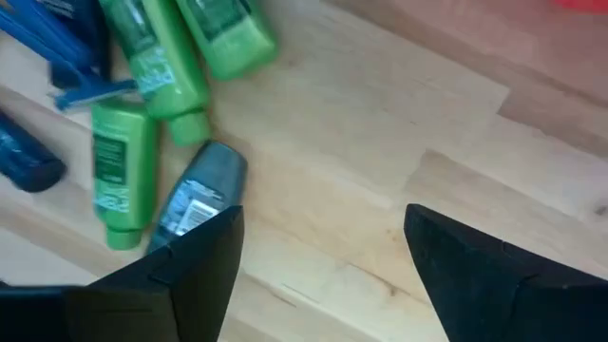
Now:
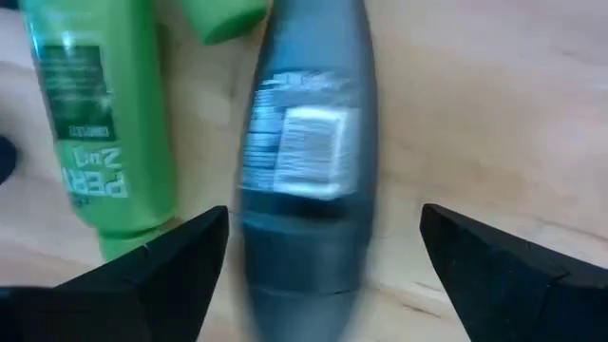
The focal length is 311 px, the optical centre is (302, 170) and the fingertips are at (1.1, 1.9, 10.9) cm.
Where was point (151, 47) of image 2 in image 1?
[152, 142]
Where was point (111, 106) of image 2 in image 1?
[126, 170]
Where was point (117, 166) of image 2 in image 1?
[124, 197]
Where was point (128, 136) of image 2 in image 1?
[132, 184]
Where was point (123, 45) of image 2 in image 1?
[137, 142]
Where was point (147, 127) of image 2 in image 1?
[143, 180]
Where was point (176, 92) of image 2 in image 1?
[163, 159]
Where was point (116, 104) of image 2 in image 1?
[128, 170]
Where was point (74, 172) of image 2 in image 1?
[101, 195]
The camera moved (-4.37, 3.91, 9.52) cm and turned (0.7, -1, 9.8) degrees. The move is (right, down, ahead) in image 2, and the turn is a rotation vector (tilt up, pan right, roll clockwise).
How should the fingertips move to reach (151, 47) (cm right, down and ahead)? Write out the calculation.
In image 1: (152, 142)
Lens distortion: small
With the camera's turn undone = (152, 142) rotated by (-0.7, 1, -9.8) degrees = (156, 171)
Disparity in y = 171 - 47 = 124 px
Pixels from centre = 171 - 170 = 1 px
Depth = (focal length × move down - pixels from centre × move ahead) / disparity = (311 × 3.91 - 1 × 9.52) / 124 = (1216.01 - 9.52) / 124 = 1206.49 / 124 = 9.7 cm
Right of the camera = (x - centre x) × depth / focal length = (151 - 302) × 9.7 / 311 = -4.7 cm
Down from the camera = (y - centre y) × depth / focal length = (47 - 170) × 9.7 / 311 = -3.8 cm
From the fingertips = (right, down, depth) - fingertips = (-4.7, -3.8, 9.7) - (1.1, 1.9, 10.9) = (-5.8, -5.7, -1.2) cm
Between the fingers? no
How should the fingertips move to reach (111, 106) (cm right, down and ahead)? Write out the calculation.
In image 1: (126, 170)
Lens distortion: small
With the camera's turn undone = (126, 170) rotated by (-0.7, 1, -9.8) degrees = (136, 203)
Disparity in y = 203 - 106 = 97 px
Pixels from centre = 203 - 170 = 33 px
Depth = (focal length × move down - pixels from centre × move ahead) / disparity = (311 × 3.91 - 33 × 9.52) / 97 = (1216.01 - 314.16) / 97 = 901.85 / 97 = 9.3 cm
Right of the camera = (x - centre x) × depth / focal length = (111 - 302) × 9.3 / 311 = -5.7 cm
Down from the camera = (y - centre y) × depth / focal length = (106 - 170) × 9.3 / 311 = -1.9 cm
From the fingertips = (right, down, depth) - fingertips = (-5.7, -1.9, 9.3) - (1.1, 1.9, 10.9) = (-6.8, -3.8, -1.6) cm
Between the fingers? no
